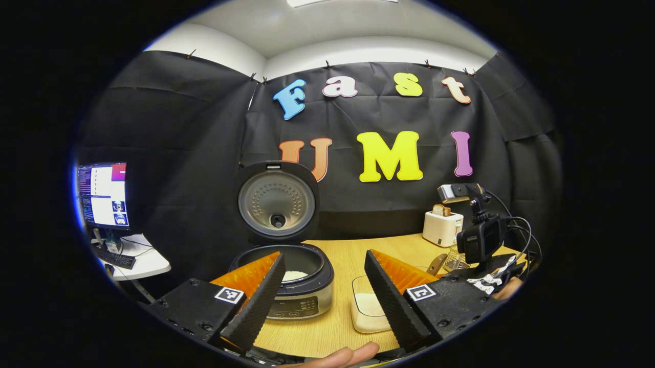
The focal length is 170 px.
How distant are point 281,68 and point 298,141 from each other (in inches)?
34.40

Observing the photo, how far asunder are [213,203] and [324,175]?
646 millimetres

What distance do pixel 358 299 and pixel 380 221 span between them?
0.526 metres

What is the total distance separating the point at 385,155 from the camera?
75.5 cm

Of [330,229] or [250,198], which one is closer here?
[250,198]

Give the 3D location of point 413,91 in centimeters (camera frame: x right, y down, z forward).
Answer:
(50.4, -61.4, 68.5)

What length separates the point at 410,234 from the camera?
75.3cm

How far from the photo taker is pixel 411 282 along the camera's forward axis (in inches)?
3.01

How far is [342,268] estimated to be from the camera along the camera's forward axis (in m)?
0.487

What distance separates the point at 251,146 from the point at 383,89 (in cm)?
88.6

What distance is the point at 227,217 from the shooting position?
31.91 inches

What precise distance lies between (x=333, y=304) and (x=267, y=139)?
0.971 m

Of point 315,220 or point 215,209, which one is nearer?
point 315,220

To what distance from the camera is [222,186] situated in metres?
0.802

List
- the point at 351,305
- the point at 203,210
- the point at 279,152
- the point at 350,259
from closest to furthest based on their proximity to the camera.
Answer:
the point at 351,305
the point at 350,259
the point at 203,210
the point at 279,152

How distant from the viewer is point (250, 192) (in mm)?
357

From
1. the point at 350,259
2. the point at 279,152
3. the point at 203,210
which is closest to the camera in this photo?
the point at 350,259

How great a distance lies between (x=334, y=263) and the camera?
1.746ft

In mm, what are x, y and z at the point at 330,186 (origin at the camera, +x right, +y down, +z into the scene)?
(21, 7, 830)

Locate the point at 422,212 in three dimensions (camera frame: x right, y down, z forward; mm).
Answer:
(497, 156, 720)

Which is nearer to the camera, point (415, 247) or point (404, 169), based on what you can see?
point (415, 247)

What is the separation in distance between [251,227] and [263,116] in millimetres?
876

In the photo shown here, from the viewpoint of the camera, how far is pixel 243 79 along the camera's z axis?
824mm
